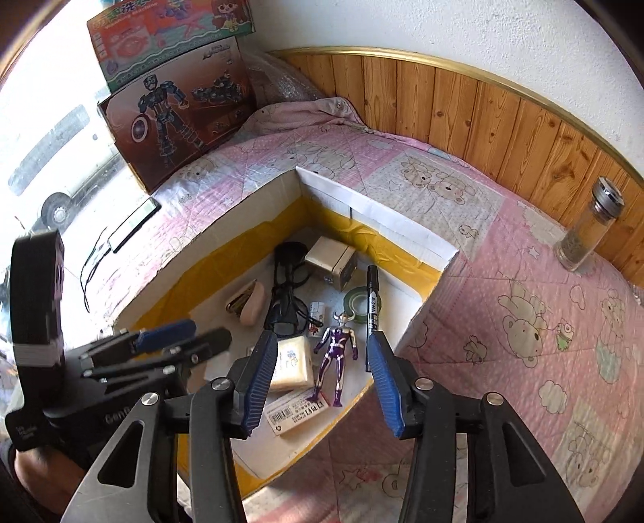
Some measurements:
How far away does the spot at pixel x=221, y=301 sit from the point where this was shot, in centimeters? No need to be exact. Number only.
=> 33
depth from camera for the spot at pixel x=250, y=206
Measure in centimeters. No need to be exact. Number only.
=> 28
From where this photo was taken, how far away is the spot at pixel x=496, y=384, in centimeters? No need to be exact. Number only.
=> 23
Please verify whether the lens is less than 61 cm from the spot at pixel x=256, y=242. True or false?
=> true
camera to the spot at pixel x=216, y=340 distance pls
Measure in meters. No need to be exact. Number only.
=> 0.16
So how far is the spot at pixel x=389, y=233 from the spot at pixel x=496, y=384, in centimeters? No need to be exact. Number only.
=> 23
